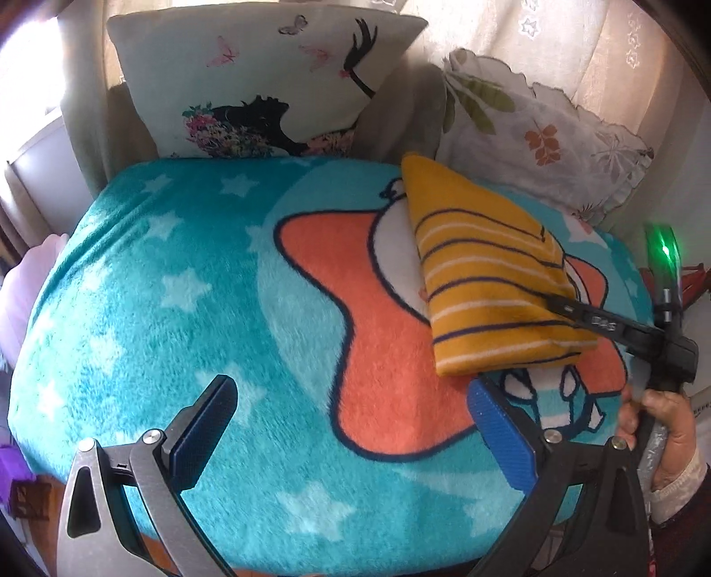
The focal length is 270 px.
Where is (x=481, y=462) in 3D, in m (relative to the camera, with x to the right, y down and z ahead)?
(0.112, 0.144, 0.187)

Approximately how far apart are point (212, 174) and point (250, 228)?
0.146 m

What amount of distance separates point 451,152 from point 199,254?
397 millimetres

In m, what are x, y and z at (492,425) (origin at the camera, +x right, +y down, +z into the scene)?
(0.052, 0.048, 0.084)

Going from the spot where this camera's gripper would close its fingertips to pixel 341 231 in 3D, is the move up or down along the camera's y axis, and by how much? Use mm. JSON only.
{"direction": "up", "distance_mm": 109}

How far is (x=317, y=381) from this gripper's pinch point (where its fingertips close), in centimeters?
9.3

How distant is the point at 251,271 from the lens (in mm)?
259

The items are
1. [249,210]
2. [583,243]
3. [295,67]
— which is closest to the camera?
[295,67]

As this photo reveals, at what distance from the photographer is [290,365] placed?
216 millimetres

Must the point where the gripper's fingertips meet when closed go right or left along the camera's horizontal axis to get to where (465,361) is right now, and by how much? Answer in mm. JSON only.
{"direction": "right", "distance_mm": 88}

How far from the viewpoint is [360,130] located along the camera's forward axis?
389 mm

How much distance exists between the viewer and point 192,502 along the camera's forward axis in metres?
0.140

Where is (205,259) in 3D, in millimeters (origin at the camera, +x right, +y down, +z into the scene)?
(-157, -40, 259)

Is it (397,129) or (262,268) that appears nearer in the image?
(262,268)

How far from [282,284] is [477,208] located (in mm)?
221

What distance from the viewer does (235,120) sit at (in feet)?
0.875

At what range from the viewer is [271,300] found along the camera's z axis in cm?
24.5

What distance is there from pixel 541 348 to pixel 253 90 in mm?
404

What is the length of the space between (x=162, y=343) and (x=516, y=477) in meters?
0.270

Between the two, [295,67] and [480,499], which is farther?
[295,67]

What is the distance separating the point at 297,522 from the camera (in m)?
0.148

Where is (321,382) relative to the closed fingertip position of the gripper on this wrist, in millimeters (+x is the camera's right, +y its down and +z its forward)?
(-25, 34, 82)

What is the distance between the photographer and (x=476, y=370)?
214 mm

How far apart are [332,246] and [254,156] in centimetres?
21.4

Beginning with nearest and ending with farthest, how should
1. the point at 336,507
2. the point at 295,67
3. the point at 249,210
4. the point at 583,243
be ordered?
the point at 336,507, the point at 295,67, the point at 249,210, the point at 583,243

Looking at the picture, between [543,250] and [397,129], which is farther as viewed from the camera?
[397,129]

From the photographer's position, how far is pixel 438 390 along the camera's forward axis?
0.719ft
